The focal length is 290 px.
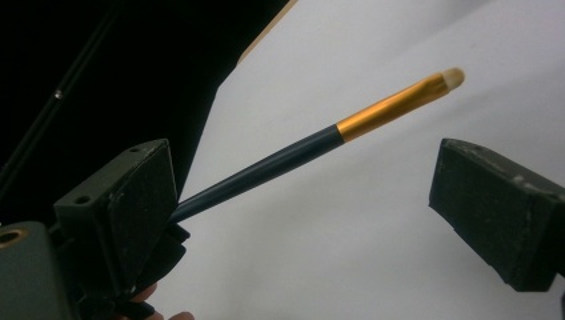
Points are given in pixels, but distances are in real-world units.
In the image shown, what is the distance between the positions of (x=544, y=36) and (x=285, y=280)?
7.72 inches

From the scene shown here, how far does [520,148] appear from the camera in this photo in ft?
0.39

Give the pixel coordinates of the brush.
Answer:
(313, 151)

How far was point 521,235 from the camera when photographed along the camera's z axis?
0.204ft

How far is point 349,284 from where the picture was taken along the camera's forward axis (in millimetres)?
159

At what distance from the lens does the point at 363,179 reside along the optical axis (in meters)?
0.18

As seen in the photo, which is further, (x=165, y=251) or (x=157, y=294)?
(x=157, y=294)

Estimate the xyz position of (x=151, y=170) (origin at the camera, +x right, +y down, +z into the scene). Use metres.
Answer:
(-0.037, 0.003, 0.082)

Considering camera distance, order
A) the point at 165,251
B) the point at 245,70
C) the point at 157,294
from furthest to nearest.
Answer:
the point at 245,70
the point at 157,294
the point at 165,251

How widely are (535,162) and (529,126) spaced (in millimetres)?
16

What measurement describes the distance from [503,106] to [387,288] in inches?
3.96

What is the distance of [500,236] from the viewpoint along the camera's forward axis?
0.225ft

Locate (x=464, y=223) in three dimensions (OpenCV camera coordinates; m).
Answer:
(0.052, 0.018, 0.082)

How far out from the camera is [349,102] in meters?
0.23

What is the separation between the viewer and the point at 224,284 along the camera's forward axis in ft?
0.90

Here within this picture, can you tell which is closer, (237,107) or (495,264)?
(495,264)

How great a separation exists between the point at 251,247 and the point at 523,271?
22.1 cm

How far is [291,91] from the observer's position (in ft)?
1.06
